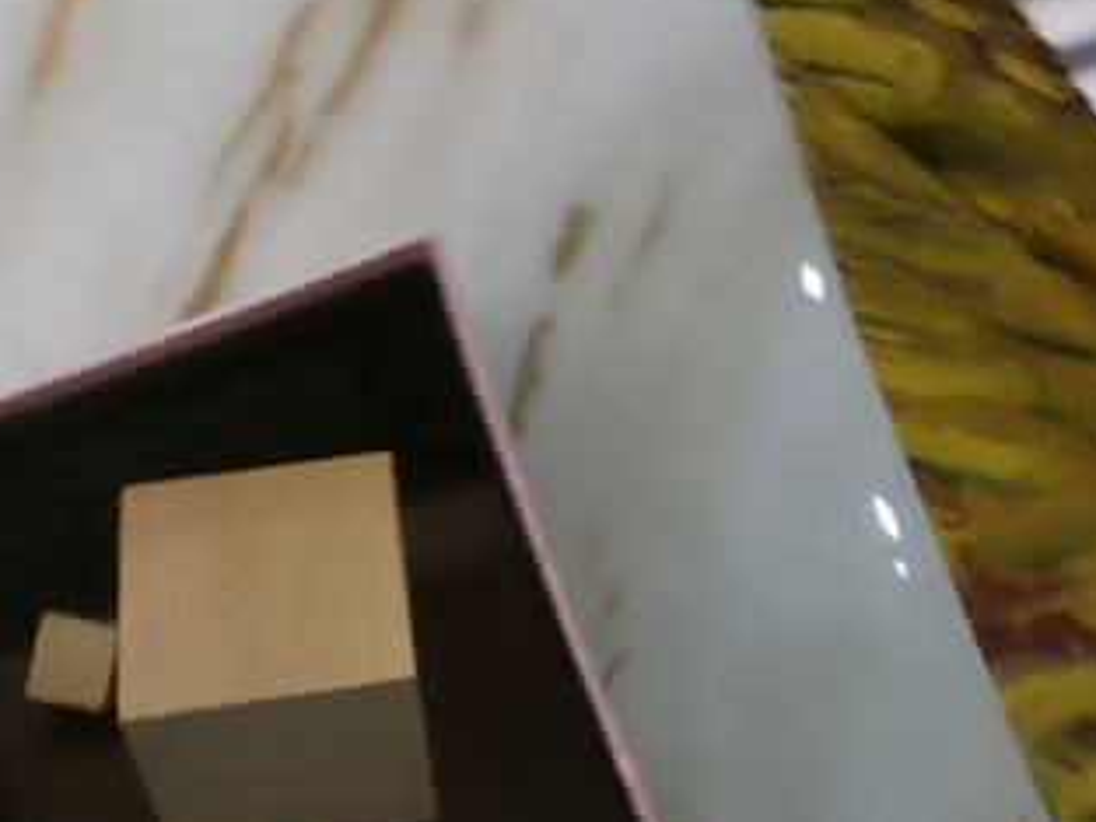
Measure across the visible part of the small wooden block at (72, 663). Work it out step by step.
Actual size ~ 2.0 cm
Edge pixels: (65, 703), (81, 621)
Size in the image = sqrt((81 - 65)**2 + (703 - 621)**2) = 84 px
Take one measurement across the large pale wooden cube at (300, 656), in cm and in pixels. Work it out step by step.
Actual size ~ 5.8 cm
Edge pixels: (119, 680), (411, 642)
Size in the image = sqrt((411 - 119)**2 + (680 - 642)**2) = 294 px
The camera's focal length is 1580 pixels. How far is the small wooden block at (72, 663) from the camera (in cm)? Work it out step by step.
Depth = focal length * actual size / size in the image = 1580 * 2.0 / 84 = 37.6 cm
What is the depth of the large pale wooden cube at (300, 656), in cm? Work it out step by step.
Depth = focal length * actual size / size in the image = 1580 * 5.8 / 294 = 31.2 cm
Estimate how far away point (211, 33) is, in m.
0.390
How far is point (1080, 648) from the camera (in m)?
0.390
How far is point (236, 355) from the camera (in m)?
0.358
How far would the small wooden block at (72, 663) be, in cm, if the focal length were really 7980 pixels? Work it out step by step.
Depth = focal length * actual size / size in the image = 7980 * 2.0 / 84 = 190.0 cm
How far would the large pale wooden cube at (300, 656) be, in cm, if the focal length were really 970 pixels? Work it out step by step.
Depth = focal length * actual size / size in the image = 970 * 5.8 / 294 = 19.1 cm
